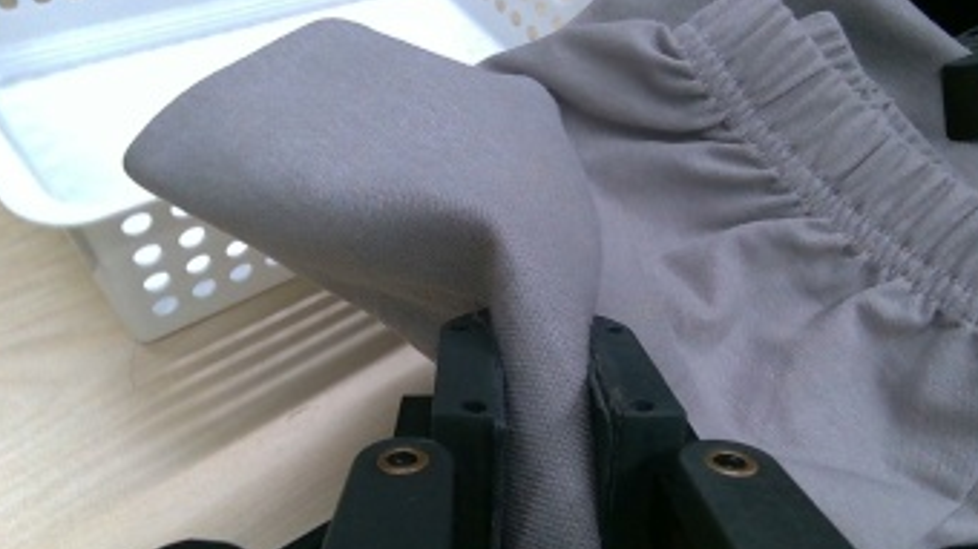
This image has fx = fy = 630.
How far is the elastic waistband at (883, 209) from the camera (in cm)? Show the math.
True size ≈ 3.4 cm
Opposite edges: (853, 244), (934, 153)
Size in pixels = √((934 − 853)² + (244 − 153)²) = 122 px
Depth = focal length × true size ÷ size in pixels = 630 × 3.4 ÷ 122 = 17.6 cm
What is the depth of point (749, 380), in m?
0.173
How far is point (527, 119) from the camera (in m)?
0.162
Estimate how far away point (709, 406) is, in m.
0.166
